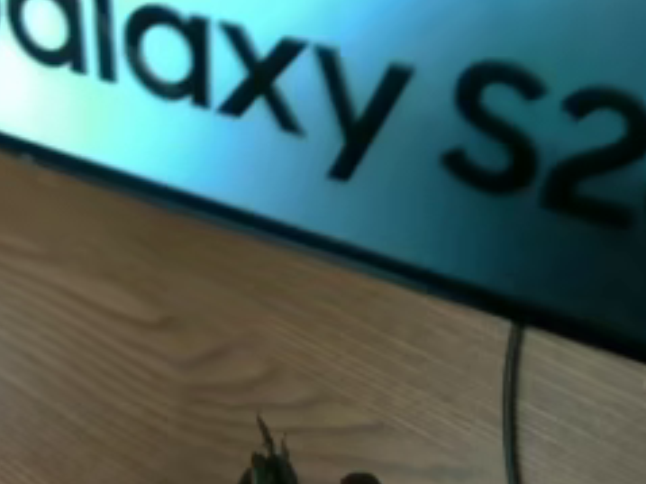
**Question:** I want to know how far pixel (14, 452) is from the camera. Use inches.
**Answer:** Approximately 20.5 in.

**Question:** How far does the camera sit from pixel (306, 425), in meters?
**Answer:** Approximately 0.447 m.

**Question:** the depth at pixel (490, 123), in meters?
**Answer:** Approximately 0.054 m.

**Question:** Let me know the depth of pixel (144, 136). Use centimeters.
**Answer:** Approximately 6.7 cm.

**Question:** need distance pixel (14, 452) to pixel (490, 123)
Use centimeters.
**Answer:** Approximately 52.1 cm.

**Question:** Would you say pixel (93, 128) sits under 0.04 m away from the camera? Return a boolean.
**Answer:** False

